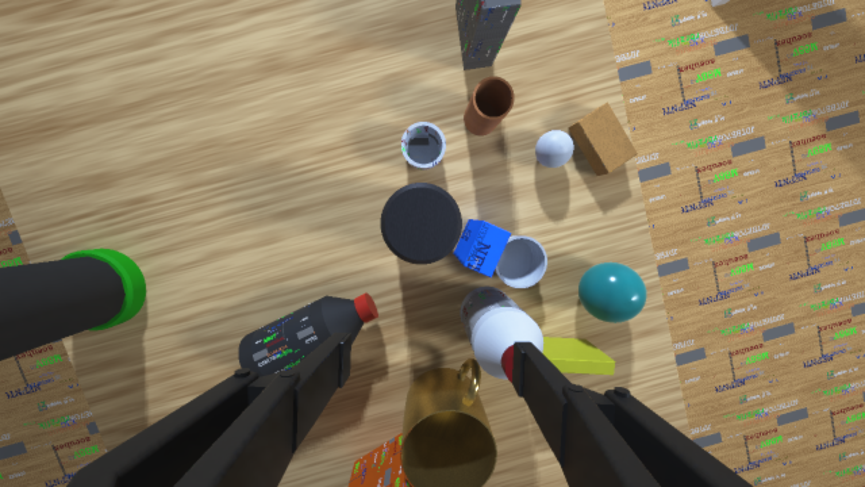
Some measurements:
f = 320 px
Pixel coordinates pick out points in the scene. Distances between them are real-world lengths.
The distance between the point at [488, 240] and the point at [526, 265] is 112 mm.
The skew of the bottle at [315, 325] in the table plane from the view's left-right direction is 26°.
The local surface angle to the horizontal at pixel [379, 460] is 90°.
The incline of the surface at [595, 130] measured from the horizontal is 0°.
